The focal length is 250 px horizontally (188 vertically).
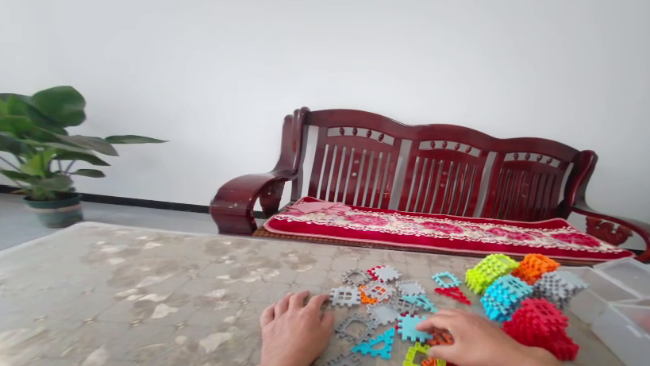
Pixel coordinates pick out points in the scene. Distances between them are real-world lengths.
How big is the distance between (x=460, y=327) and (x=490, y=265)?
0.222 m

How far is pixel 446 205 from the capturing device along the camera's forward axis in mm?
1296

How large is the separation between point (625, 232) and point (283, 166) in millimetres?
1743

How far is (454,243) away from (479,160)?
734 mm

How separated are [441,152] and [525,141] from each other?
503 mm

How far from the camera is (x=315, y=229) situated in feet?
3.185

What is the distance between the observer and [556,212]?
1.177 metres

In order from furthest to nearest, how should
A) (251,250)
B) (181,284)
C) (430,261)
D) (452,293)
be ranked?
1. (251,250)
2. (430,261)
3. (181,284)
4. (452,293)

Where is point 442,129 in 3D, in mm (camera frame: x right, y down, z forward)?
(629, -394, 1280)

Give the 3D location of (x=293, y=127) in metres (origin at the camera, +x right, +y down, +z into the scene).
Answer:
(-0.132, -0.355, 1.370)

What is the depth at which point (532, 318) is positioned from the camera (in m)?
0.273

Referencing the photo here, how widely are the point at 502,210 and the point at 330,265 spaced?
1241mm

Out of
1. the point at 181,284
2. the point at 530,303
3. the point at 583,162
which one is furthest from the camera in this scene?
the point at 583,162

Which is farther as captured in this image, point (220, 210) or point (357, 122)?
point (357, 122)

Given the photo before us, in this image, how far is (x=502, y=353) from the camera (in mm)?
214

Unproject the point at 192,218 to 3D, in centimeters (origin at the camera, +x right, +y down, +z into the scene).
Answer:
(-88.2, 34.1, 206.1)

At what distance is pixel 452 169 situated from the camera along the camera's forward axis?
1.277 m

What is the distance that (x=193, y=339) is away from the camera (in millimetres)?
374

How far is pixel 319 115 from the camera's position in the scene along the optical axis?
134.2 cm

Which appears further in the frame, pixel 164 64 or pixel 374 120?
pixel 164 64

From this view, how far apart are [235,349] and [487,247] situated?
0.886m

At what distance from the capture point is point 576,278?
12.85 inches

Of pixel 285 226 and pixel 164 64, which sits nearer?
pixel 285 226
